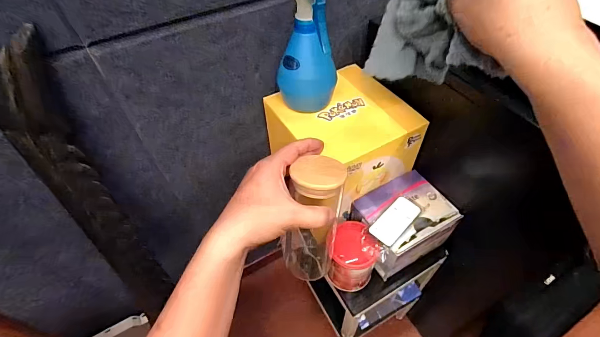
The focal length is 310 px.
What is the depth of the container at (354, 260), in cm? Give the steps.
Edge pixels: (353, 220), (353, 291)
Actual size ≈ 10.9 cm
Size in pixels = 291 - 220 = 71 px
Distance from the camera = focal length · actual size / size in pixels = 310 · 10.9 / 71 = 47.6 cm
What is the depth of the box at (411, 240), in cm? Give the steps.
Edge pixels: (375, 268), (461, 214)
Actual size ≈ 16.6 cm
Size in pixels = √((461 - 375)² + (268 - 214)²) = 102 px
Distance from the camera = focal length · actual size / size in pixels = 310 · 16.6 / 102 = 50.5 cm
